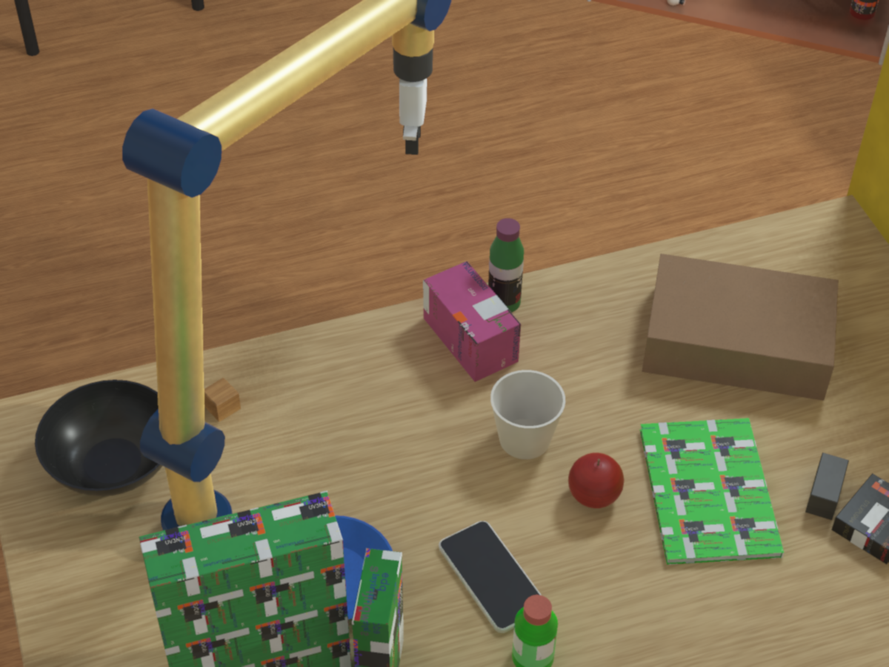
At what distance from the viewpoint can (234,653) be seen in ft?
5.31

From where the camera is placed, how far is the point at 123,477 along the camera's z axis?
1916 millimetres

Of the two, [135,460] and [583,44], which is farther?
[583,44]

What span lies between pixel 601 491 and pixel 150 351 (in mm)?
1252

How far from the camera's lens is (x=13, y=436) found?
196.0 centimetres

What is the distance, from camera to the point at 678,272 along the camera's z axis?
6.772 feet

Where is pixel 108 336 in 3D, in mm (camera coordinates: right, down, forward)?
(-616, 6, 2891)

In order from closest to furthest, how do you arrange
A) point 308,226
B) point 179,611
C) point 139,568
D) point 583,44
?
point 179,611, point 139,568, point 308,226, point 583,44

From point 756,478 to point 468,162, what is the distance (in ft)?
4.72

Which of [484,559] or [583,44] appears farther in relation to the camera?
[583,44]

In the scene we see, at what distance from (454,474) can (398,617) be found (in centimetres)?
28.7

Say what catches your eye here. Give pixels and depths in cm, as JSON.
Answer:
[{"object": "phone", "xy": [488, 573], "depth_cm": 182.5}, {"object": "bottle", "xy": [535, 634], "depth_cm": 168.9}]

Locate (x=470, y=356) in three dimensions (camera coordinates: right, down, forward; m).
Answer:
(0.033, 0.030, 2.003)

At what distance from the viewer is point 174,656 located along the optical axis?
1.59 m

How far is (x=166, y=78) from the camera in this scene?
338.2 cm

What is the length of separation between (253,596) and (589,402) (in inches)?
24.04

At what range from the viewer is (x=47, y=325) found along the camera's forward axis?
2.91m

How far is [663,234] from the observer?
308.0 centimetres
